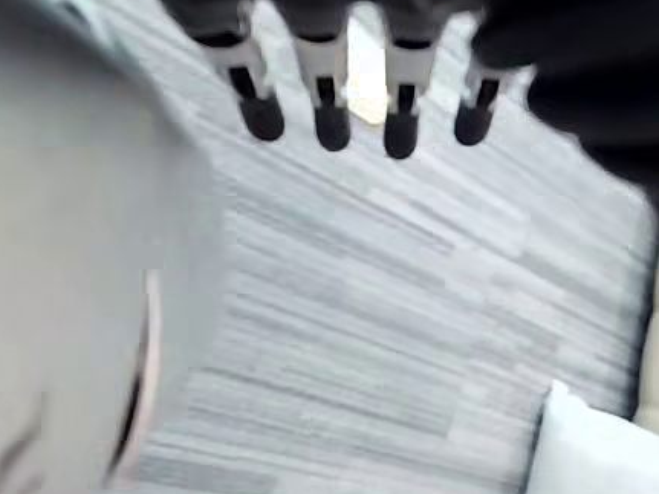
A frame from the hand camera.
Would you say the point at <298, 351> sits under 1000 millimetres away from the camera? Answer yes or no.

Yes.

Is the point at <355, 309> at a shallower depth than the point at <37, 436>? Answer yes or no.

No.

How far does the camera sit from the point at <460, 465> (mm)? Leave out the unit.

728

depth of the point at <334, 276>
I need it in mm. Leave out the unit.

685

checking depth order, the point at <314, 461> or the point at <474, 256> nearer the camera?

point at <314, 461>

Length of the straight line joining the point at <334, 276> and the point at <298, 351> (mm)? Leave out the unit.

116

